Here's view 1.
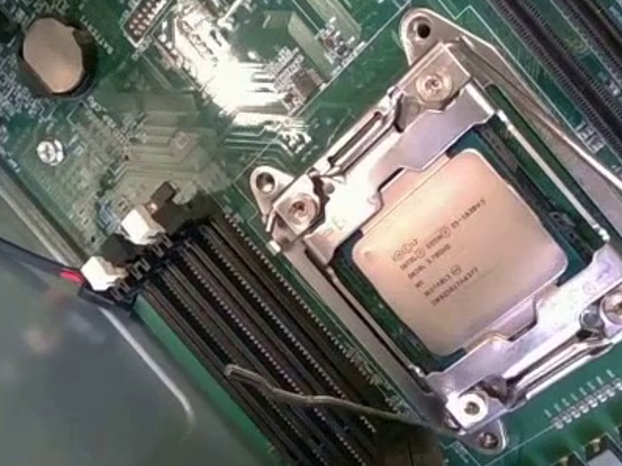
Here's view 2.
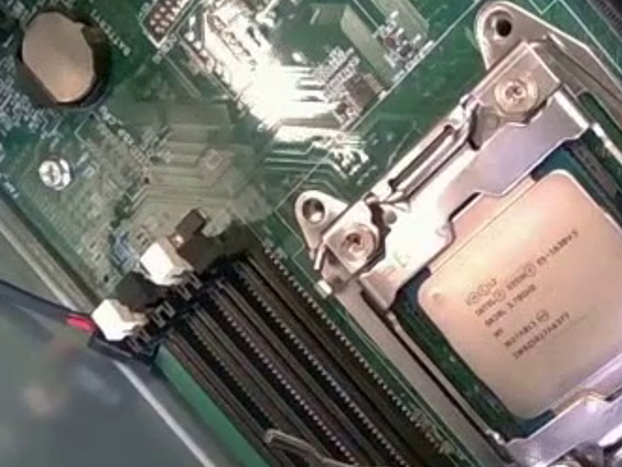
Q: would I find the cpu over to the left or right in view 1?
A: right
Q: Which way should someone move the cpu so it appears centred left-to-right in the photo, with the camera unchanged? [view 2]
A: left
